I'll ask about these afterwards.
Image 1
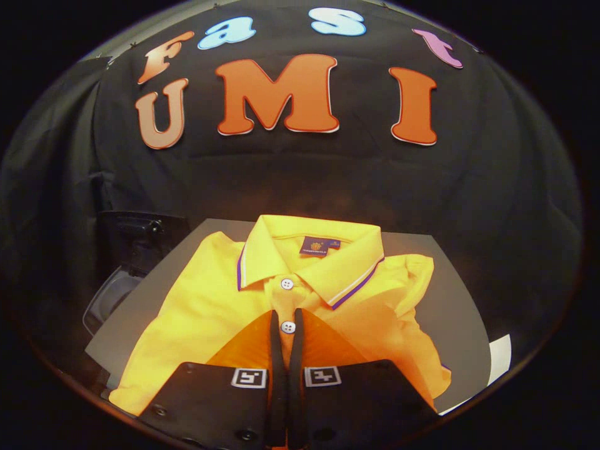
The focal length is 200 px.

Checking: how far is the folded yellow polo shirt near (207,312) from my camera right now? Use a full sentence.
From the viewpoint of this photo, the folded yellow polo shirt near (207,312) is 0.147 meters away.

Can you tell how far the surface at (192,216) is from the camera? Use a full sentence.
The estimated depth of the surface at (192,216) from the camera is 0.834 meters.

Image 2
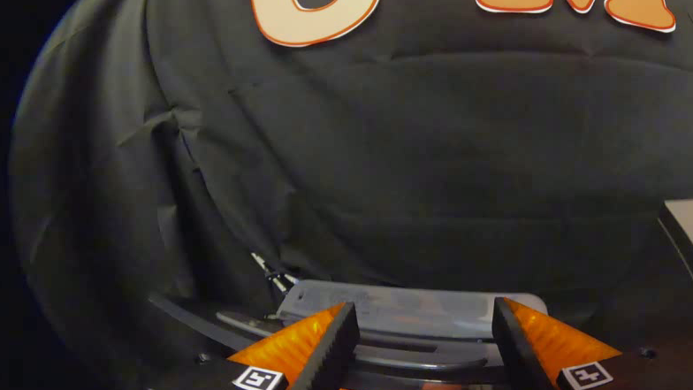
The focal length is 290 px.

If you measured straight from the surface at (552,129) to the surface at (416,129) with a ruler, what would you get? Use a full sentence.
A straight line from the surface at (552,129) to the surface at (416,129) would be 0.252 meters long.

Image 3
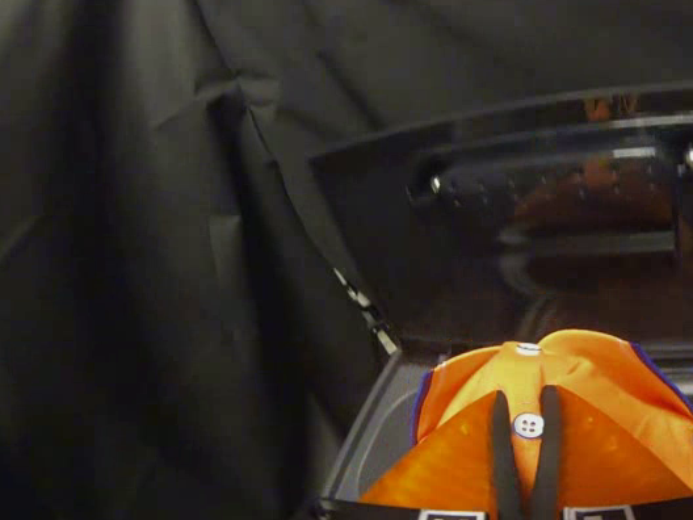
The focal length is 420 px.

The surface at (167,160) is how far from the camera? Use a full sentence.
The camera sees the surface at (167,160) at a depth of 0.710 meters.

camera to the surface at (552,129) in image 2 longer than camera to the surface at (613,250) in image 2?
no

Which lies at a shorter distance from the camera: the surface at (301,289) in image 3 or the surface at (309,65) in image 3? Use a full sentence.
Measured from the camera, the closer of the surface at (301,289) in image 3 and the surface at (309,65) in image 3 is the surface at (309,65) in image 3.

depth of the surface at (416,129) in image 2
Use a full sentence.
Relative to the camera, the surface at (416,129) in image 2 sits at a depth of 0.502 meters.

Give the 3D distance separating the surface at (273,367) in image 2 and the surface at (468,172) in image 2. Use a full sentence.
The real-world distance between the surface at (273,367) in image 2 and the surface at (468,172) in image 2 is approximately 0.512 meters.

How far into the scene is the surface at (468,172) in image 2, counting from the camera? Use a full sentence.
The surface at (468,172) in image 2 lies at roughly 0.509 meters from the camera.

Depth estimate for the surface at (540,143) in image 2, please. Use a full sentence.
The range from the camera to the surface at (540,143) in image 2 is 0.413 meters.

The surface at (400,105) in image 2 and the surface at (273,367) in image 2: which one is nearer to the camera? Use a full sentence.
Between the surface at (273,367) in image 2 and the surface at (400,105) in image 2, the nearer to the camera turns out to be the surface at (273,367) in image 2.

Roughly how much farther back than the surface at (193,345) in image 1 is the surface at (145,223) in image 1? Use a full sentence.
Taking the surface at (193,345) in image 1 as the reference, the surface at (145,223) in image 1 is farther away by 0.265 meters.

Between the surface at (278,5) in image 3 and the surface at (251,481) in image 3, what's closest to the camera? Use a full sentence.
Comparing the surface at (278,5) in image 3 and the surface at (251,481) in image 3, the smaller distance from the camera belongs to the surface at (278,5) in image 3.

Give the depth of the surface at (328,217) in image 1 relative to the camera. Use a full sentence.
The distance from the camera to the surface at (328,217) in image 1 comes out to 0.775 meters.

